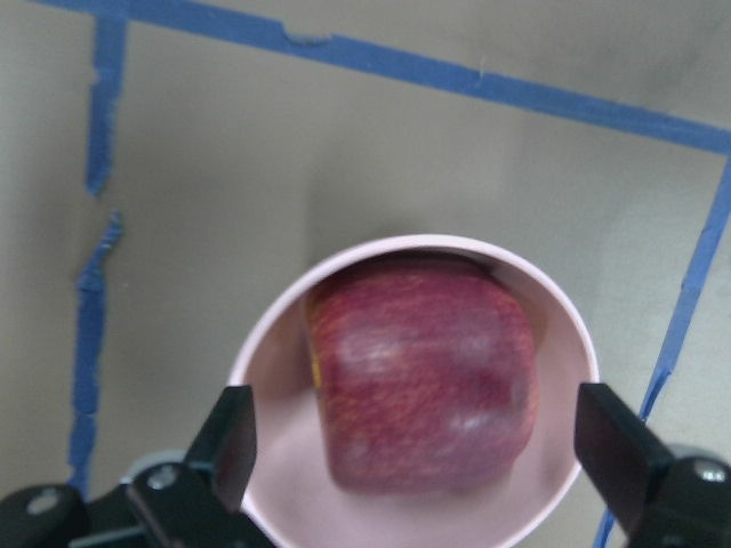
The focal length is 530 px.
How far left/right, up/down and in/out from the fingertips is the small pink bowl seen at (275, 344) (m)? Return JSON. Positive means right and down and forward.

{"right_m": -0.044, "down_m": -0.012, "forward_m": 0.016}

Measure the sideways offset of the dark red apple seen at (423, 389) from the jaws. Measure in m. Return JSON. Positive means right.

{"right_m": 0.003}

In the camera on the hand, the dark red apple seen at (423, 389) is how much up or down from the gripper center line (m)? Return JSON. Positive means down.

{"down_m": -0.005}

